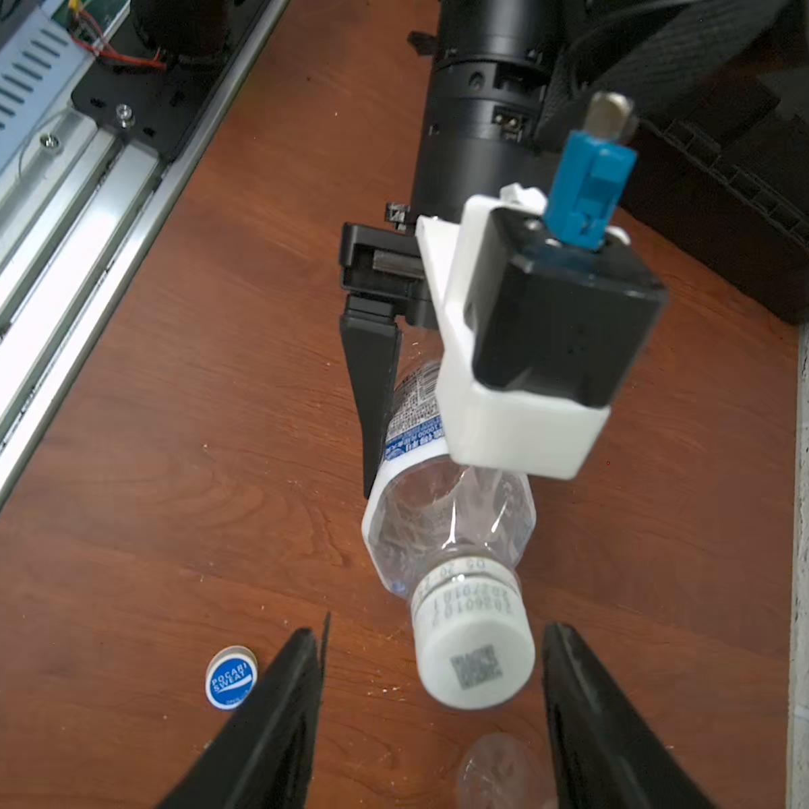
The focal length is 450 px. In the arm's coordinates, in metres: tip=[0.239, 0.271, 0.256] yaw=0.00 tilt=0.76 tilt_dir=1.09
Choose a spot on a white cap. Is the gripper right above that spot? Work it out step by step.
White cap: at (474, 644)
Going straight down, the gripper lands at: (422, 642)
Gap right in the image: about 0.011 m
Gap up in the image: about 0.000 m
Image right, in the arm's axes = (cos(yaw), sin(yaw)) = (cos(0.00), sin(0.00)) = (1.000, 0.000)
Image up, in the arm's axes = (-sin(yaw), cos(yaw)) = (0.000, 1.000)
Move = gap right * image right + gap up * image up = 0.011 * (1.000, 0.000) + 0.000 * (0.000, 1.000) = (0.011, 0.000) m
Goal = tip + move = (0.239, 0.271) + (0.011, 0.000) = (0.250, 0.271) m
Distance to move = sqrt(0.011^2 + 0.000^2) = 0.011 m
Lined up (within 0.02 m)? 0.011 < 0.02, so yes
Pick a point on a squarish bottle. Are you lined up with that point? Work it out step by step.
Squarish bottle: at (434, 557)
Going straight down, the gripper lands at: (422, 642)
Gap right in the image: about 0.008 m
Gap up in the image: about 0.016 m
Image right, in the arm's axes = (cos(yaw), sin(yaw)) = (cos(0.00), sin(0.00)) = (1.000, 0.000)
Image up, in the arm's axes = (-sin(yaw), cos(yaw)) = (0.000, 1.000)
Move = gap right * image right + gap up * image up = 0.008 * (1.000, 0.000) + 0.016 * (0.000, 1.000) = (0.008, 0.016) m
Goal = tip + move = (0.239, 0.271) + (0.008, 0.016) = (0.247, 0.287) m
Distance to move = sqrt(0.008^2 + 0.016^2) = 0.018 m
Lined up (within 0.02 m)? 0.018 < 0.02, so yes
